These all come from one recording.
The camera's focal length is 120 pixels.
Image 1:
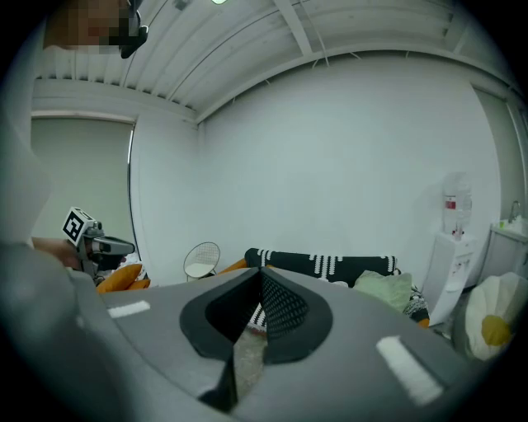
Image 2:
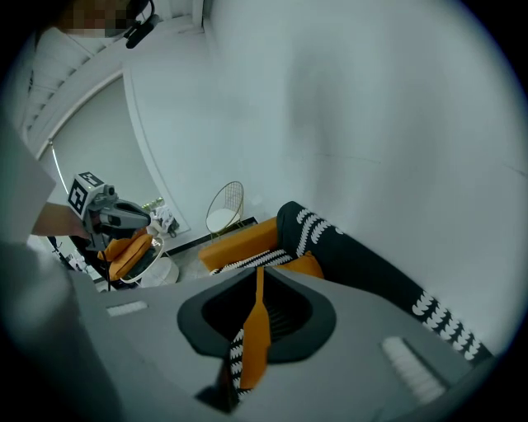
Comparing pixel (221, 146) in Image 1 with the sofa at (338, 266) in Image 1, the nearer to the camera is the sofa at (338, 266) in Image 1.
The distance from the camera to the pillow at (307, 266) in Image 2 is 1.6 ft.
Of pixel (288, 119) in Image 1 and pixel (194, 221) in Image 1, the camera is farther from pixel (194, 221) in Image 1.
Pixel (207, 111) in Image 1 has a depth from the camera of 5.6 ft.
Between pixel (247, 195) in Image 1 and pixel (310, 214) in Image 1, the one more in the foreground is pixel (310, 214) in Image 1.
